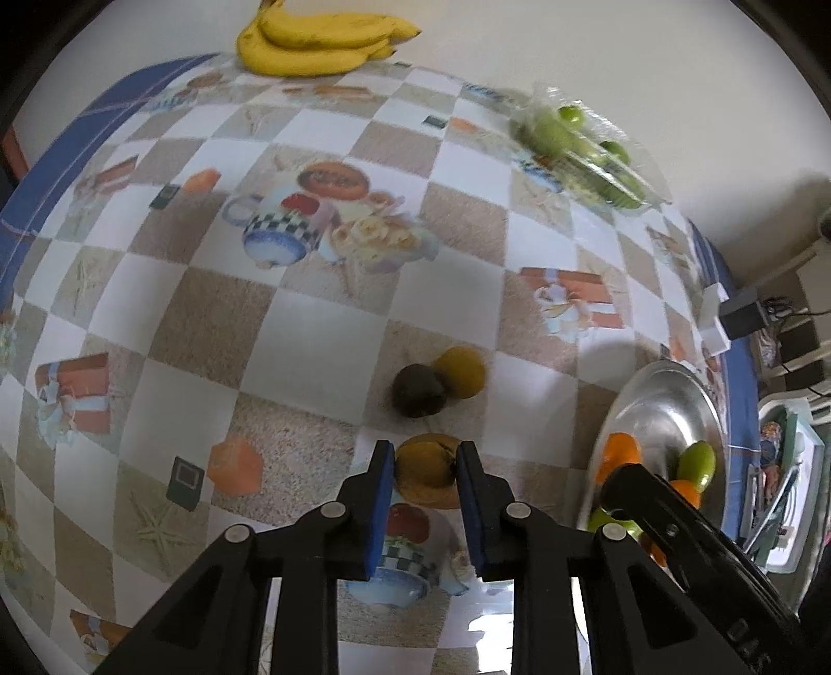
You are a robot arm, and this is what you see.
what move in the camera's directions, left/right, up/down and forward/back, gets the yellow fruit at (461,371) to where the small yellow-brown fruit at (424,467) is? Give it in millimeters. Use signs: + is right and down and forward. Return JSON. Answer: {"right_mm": -18, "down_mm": 35, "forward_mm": -40}
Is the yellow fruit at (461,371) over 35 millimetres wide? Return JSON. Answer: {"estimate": false}
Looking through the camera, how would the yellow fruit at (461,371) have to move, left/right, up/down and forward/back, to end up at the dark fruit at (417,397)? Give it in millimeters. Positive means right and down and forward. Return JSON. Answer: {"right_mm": -22, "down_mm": 12, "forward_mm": -9}
